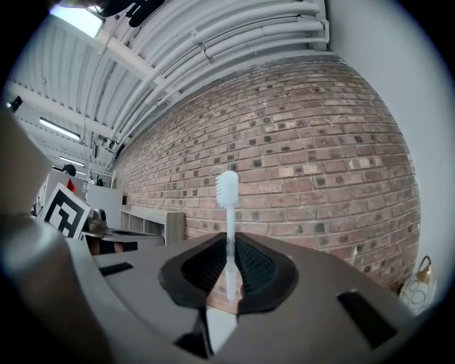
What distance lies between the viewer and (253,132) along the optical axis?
53.0 cm

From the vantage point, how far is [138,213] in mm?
602

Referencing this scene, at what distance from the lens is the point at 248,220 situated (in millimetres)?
451

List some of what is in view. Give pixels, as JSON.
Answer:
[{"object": "white toothbrush", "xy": [228, 202]}]

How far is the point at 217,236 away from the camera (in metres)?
0.100

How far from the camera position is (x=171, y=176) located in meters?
0.744

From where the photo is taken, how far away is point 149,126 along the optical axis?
1.317m

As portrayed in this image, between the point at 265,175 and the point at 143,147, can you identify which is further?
the point at 143,147

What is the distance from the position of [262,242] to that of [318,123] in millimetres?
604

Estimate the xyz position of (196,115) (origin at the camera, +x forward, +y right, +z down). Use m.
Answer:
(0.788, -0.282, -0.536)

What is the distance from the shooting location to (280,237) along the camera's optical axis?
38.0cm

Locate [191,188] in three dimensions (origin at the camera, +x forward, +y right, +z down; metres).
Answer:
(0.627, -0.232, 0.042)

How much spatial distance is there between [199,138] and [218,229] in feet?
1.930

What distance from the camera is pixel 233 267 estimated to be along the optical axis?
10.2 cm

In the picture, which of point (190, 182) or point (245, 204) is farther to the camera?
point (190, 182)

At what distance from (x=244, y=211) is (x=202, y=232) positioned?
0.262 meters

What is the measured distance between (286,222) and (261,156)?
310 mm

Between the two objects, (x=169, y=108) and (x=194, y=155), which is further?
(x=169, y=108)
